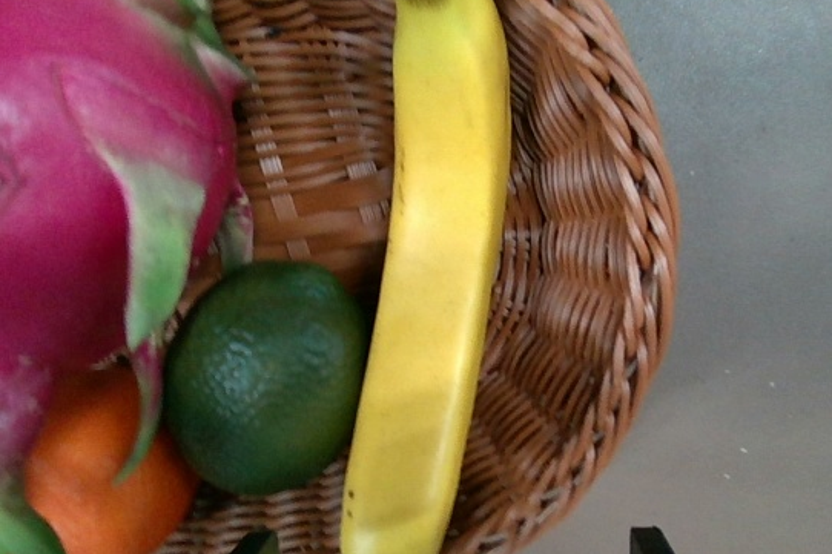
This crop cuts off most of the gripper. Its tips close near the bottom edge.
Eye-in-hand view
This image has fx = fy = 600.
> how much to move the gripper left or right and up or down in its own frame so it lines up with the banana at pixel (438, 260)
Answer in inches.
0.2 left and 3.0 up
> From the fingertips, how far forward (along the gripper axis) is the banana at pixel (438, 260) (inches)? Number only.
1.1
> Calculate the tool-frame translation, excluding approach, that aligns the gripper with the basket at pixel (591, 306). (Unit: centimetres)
4.2 right and 6.2 up
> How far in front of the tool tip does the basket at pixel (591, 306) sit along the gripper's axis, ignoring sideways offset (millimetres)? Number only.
35
